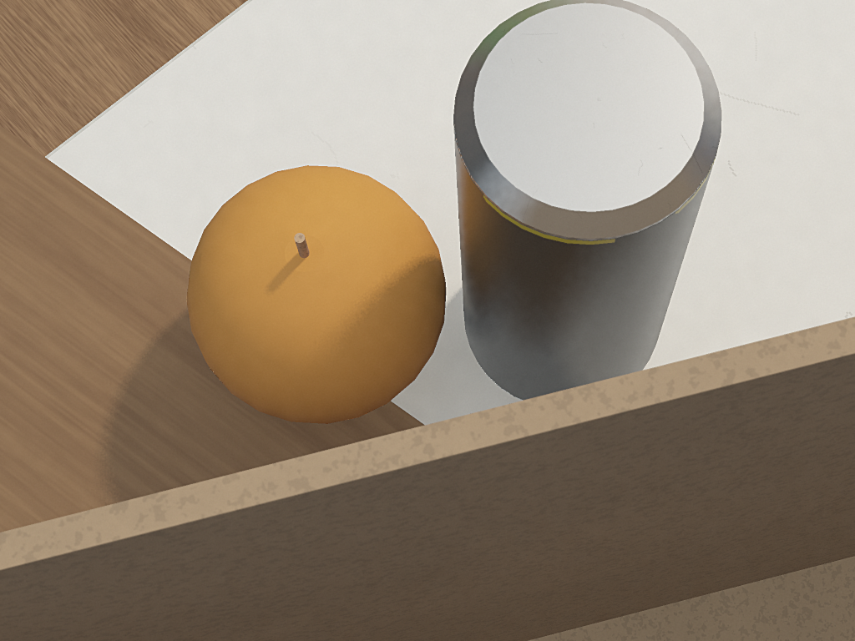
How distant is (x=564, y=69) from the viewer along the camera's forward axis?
0.322 meters

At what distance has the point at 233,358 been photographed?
1.301 ft

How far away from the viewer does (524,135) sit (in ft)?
1.042

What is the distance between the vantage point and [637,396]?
211 mm

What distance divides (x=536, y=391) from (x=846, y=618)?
97 mm

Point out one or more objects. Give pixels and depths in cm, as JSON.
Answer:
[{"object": "can", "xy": [578, 189], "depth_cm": 31.4}]

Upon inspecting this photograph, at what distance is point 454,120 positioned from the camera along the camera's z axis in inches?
12.74

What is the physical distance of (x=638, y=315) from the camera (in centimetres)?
37.2

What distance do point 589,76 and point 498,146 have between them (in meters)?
0.023

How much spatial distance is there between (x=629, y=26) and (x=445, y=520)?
0.405 feet

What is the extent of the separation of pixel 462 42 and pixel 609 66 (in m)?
0.157

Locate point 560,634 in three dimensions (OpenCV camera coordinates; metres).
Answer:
(0.034, 0.080, 0.416)

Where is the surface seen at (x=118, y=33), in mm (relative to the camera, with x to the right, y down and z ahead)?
(-220, -204, 1161)

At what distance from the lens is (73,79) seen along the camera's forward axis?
3.777 feet

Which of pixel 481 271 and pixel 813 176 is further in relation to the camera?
pixel 813 176

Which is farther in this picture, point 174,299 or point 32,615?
point 174,299

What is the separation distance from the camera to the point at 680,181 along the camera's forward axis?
1.032 feet

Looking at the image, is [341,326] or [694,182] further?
[341,326]
